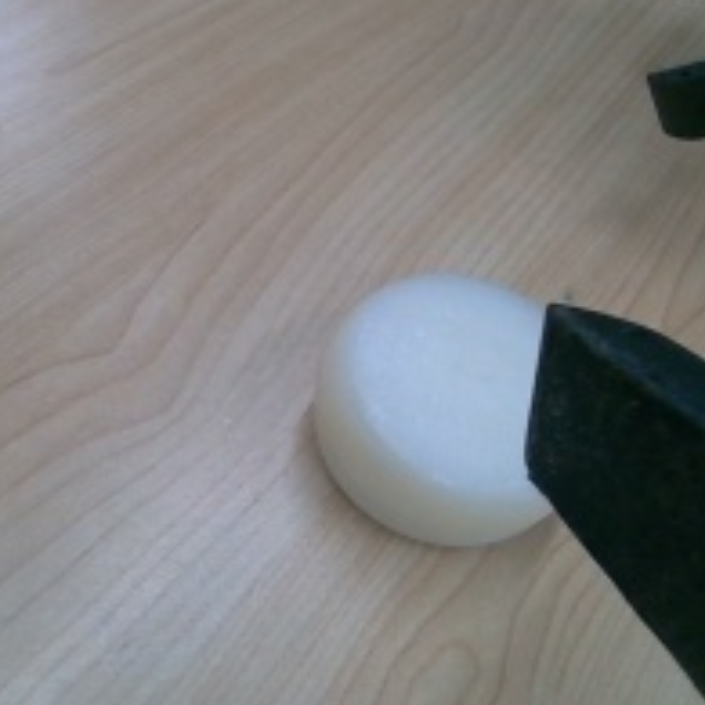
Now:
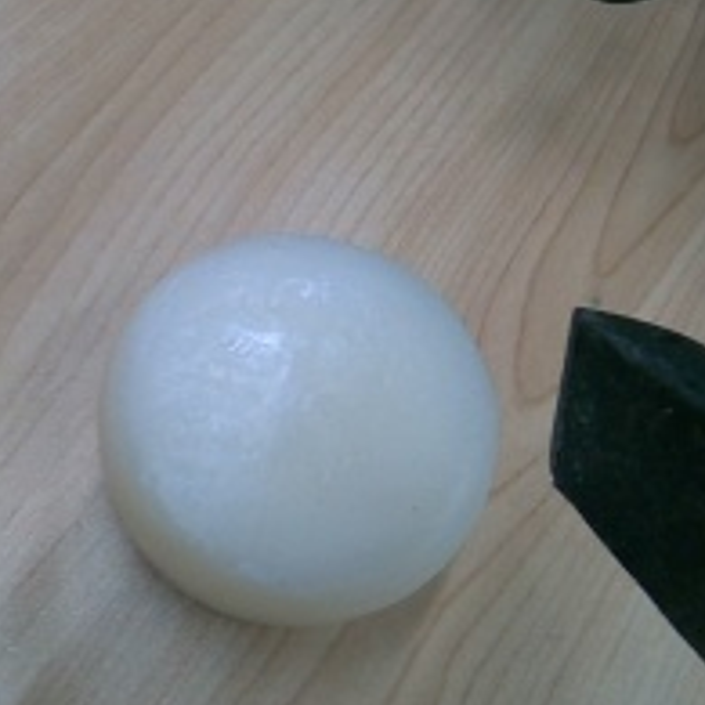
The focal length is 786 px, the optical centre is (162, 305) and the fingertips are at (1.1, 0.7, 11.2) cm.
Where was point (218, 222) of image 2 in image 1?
[379, 275]
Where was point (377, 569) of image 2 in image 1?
[510, 498]
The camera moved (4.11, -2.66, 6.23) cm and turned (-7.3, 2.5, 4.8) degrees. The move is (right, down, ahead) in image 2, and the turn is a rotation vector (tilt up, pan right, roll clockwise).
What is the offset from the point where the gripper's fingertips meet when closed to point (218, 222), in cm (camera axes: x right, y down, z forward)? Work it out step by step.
Match in image 1: (379, 275)
Lens distortion: small
Corrected for the turn = (379, 275) rotated by (7.3, -2.5, -4.8) degrees = (338, 158)
Disparity in x = 338 − 218 = 120 px
Pixels from centre = 338 − 162 = 176 px
Depth = (focal length × move right − pixels from centre × move ahead) ÷ disparity = (786 × 4.11 − 176 × 6.23) ÷ 120 = (3230.46 − 1096.48) ÷ 120 = 2133.98 ÷ 120 = 17.8 cm
Right of the camera = (x − centre x) × depth ÷ focal length = (218 − 162) × 17.8 ÷ 786 = 1.3 cm
Down from the camera = (y − centre y) × depth ÷ focal length = (222 − 305) × 17.8 ÷ 786 = -1.9 cm
From the fingertips = (right, down, depth) − fingertips = (1.3, -1.9, 17.8) − (1.1, 0.7, 11.2) = (0.2, -2.6, 6.6) cm
Between the fingers? no
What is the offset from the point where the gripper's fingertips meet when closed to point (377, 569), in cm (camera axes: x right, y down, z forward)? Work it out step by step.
Match in image 1: (510, 498)
Lens distortion: small
Corrected for the turn = (510, 498) rotated by (7.3, -2.5, -4.8) degrees = (473, 365)
Disparity in y = 365 − 569 = -204 px
Pixels from centre = 365 − 305 = 60 px
Depth = (focal length × move down − pixels from centre × move ahead) ÷ disparity = (786 × (-2.66) − 60 × 6.23) ÷ (-204) = (-2090.76 − 373.8) ÷ (-204) = -2464.56 ÷ (-204) = 12.1 cm
Right of the camera = (x − centre x) × depth ÷ focal length = (377 − 162) × 12.1 ÷ 786 = 3.3 cm
Down from the camera = (y − centre y) × depth ÷ focal length = (569 − 305) × 12.1 ÷ 786 = 4.1 cm
From the fingertips = (right, down, depth) − fingertips = (3.3, 4.1, 12.1) − (1.1, 0.7, 11.2) = (2.2, 3.4, 0.9) cm
Between the fingers? no
